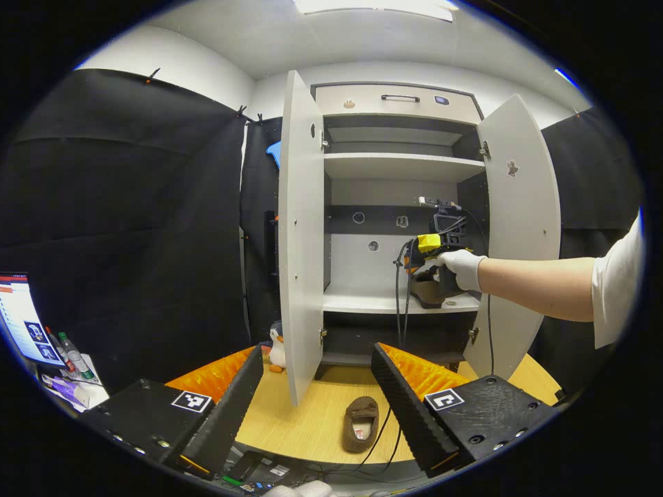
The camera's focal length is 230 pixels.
- Report the depth value at pixel x=490, y=348.
- 40.0 cm
- Pixel x=169, y=121: less than 120 cm from camera?
- Yes
- Camera-wise, pixel x=366, y=412 or pixel x=369, y=395, which is closer?
- Pixel x=366, y=412
